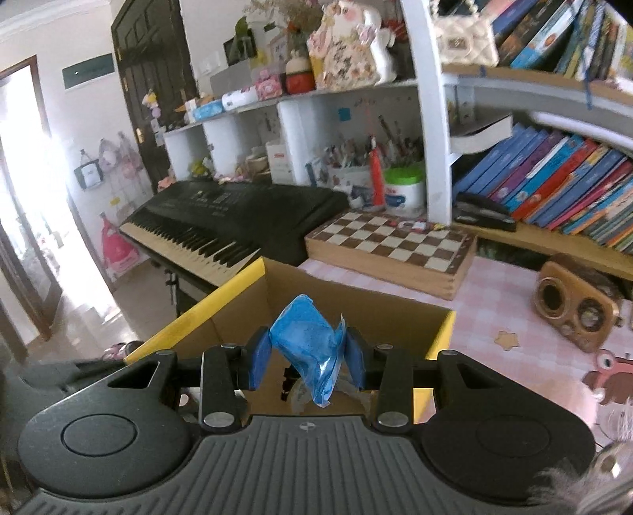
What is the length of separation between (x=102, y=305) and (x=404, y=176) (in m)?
2.434

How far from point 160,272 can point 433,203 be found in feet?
7.411

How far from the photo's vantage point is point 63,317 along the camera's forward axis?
6.529ft

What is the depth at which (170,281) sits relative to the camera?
1253 millimetres

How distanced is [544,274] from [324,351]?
0.352 metres

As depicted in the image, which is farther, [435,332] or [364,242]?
[364,242]

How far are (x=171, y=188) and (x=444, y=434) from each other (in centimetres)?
129.2

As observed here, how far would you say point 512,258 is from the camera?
1.490 feet

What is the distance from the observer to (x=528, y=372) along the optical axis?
25.7 cm

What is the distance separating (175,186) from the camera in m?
1.136

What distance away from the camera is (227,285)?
330mm

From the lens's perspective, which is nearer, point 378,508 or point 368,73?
point 378,508

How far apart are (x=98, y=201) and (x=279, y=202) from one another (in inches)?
79.83

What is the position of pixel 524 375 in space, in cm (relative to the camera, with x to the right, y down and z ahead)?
(25.6, 13.1, 25.6)

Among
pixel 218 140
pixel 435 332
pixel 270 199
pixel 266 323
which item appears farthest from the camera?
pixel 218 140

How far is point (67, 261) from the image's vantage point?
2305 mm

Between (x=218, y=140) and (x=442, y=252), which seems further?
(x=218, y=140)

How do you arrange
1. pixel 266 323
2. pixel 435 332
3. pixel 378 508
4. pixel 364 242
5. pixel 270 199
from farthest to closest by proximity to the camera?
pixel 270 199 > pixel 364 242 > pixel 266 323 > pixel 435 332 > pixel 378 508

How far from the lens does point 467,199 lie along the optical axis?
48.5cm

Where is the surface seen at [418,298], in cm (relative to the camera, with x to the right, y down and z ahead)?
(16.7, 5.1, 41.0)

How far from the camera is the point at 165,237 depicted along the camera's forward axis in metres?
0.790

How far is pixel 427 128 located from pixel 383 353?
0.450m

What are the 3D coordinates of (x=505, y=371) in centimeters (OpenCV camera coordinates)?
(23.4, 12.6, 27.0)
